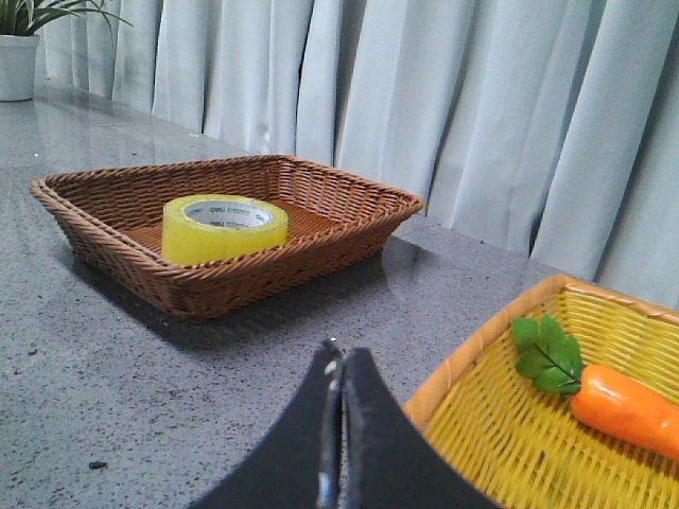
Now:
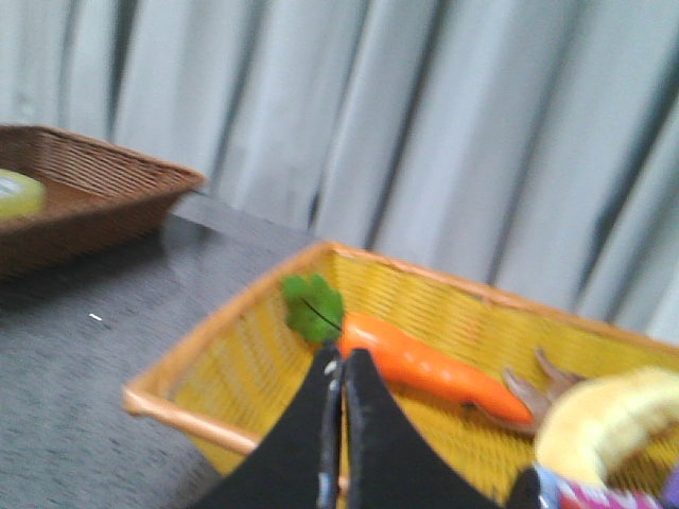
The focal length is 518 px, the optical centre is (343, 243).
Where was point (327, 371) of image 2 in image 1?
on the gripper
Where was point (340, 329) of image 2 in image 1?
[577, 380]
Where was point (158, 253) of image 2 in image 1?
[379, 275]
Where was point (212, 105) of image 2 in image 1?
[427, 125]
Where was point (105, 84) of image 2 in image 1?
[331, 111]
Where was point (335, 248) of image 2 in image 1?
[568, 285]
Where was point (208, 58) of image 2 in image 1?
[425, 80]
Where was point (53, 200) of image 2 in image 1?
[293, 225]
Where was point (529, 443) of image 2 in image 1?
out of view
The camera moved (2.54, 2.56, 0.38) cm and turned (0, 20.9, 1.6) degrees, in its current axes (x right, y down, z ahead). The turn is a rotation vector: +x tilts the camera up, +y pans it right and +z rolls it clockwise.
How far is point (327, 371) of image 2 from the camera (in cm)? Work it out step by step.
Match in image 1: it moves with the camera, so can't triangulate
Depth by eye ~ 9.8 cm
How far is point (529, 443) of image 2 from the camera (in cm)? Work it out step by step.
Match in image 1: out of view, so can't triangulate
Depth by eye ~ 35.4 cm
